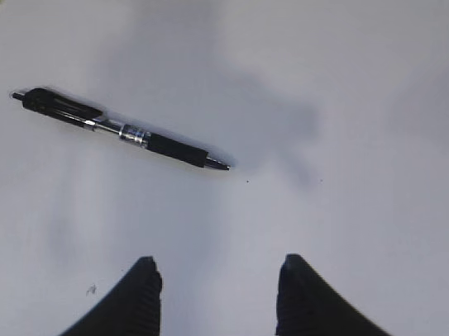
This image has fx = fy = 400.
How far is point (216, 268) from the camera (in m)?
0.269
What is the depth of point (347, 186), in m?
0.260
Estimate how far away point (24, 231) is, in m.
0.277
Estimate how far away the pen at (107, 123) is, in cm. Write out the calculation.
Actual size ≈ 14.6 cm
Opposite edges: (17, 92), (226, 164)
Size in the image = √((226 − 17)² + (164 − 92)²) = 221 px
Distance = focal length × actual size / size in the image = 400 × 14.6 / 221 = 26.4 cm
